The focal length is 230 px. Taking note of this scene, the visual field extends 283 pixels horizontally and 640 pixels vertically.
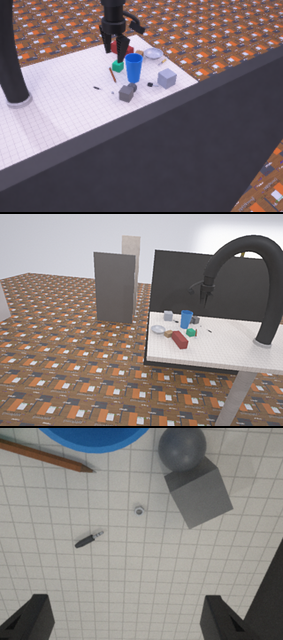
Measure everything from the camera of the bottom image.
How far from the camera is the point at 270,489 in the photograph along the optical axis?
24.1cm

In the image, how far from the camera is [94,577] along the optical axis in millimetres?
296

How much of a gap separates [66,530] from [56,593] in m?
0.10

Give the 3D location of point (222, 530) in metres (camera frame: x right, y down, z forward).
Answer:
(0.091, -0.004, 0.265)

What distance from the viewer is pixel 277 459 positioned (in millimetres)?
224

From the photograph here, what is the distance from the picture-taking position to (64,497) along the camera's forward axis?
23.5 cm

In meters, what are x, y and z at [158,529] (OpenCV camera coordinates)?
(0.019, -0.005, 0.261)

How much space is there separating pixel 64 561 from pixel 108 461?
13.5cm

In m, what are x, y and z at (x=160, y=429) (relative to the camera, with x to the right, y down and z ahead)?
(0.016, -0.093, 0.205)

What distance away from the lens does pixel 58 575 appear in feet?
0.96

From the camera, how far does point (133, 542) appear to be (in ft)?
0.88

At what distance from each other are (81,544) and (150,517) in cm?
8.3

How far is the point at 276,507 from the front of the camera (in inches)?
9.94

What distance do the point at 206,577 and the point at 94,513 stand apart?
16.6 centimetres

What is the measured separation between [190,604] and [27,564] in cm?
22.4

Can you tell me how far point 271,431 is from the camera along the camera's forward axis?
0.21 meters

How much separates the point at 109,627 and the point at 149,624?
0.201 feet

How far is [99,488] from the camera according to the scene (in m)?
0.23
